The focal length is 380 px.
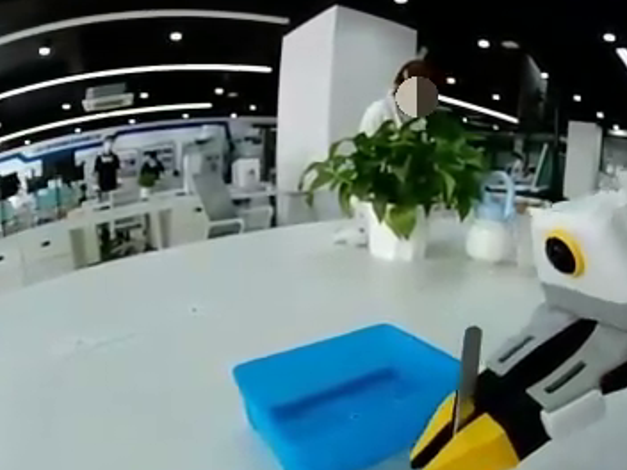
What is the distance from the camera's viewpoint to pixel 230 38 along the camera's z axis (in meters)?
4.053

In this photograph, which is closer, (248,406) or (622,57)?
(248,406)

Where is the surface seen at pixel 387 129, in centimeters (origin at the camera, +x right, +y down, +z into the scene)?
(15.0, -23.4, 78.8)

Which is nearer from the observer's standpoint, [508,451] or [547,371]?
[508,451]

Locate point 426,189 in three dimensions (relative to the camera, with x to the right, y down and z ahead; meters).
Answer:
(0.218, -0.093, 0.715)

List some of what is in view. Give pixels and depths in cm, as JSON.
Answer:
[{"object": "tweezers", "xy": [462, 415], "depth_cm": 16.3}, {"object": "container", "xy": [348, 401], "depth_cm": 32.1}]

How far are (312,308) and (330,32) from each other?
3116 mm

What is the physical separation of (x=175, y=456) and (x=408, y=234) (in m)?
0.591

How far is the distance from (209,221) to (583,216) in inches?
95.15

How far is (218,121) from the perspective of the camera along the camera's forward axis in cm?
545.5

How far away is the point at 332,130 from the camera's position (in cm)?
317.0

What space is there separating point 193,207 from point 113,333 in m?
2.238

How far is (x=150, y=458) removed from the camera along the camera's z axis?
0.845 ft

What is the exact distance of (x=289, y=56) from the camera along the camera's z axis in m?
3.618

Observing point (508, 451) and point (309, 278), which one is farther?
point (309, 278)

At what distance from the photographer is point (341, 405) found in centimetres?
31.7

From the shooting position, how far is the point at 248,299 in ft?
2.016

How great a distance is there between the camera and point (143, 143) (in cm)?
518.3
